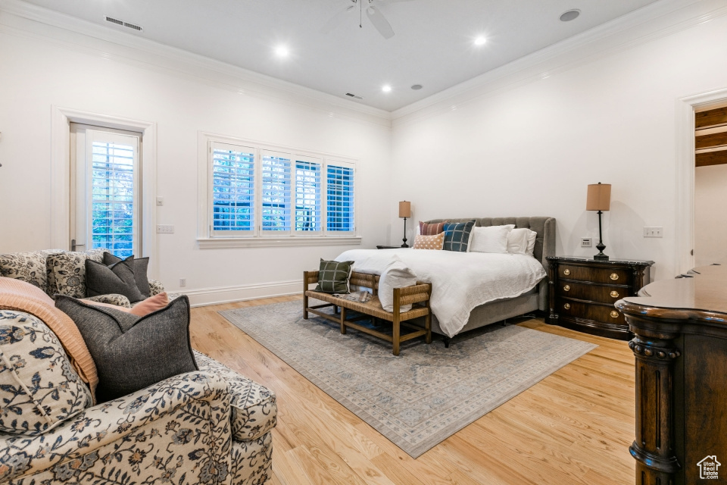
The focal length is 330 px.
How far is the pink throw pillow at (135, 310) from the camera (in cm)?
121.6
